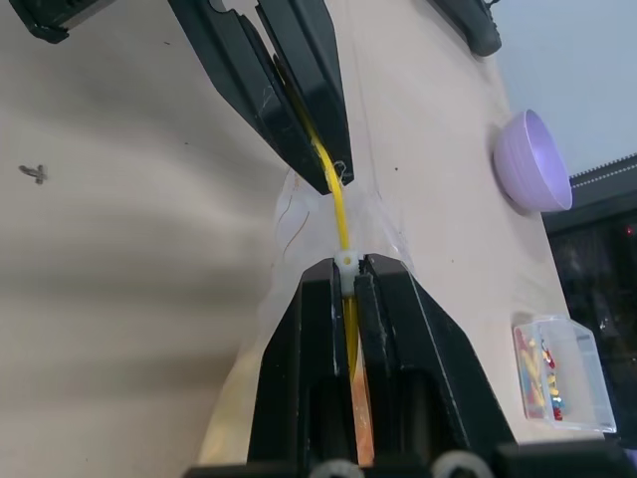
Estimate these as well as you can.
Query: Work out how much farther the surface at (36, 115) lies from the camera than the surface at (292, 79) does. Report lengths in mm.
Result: 38 mm.
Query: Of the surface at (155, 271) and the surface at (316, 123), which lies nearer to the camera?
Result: The surface at (316, 123).
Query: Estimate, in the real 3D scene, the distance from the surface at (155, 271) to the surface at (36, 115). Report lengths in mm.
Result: 71 mm.
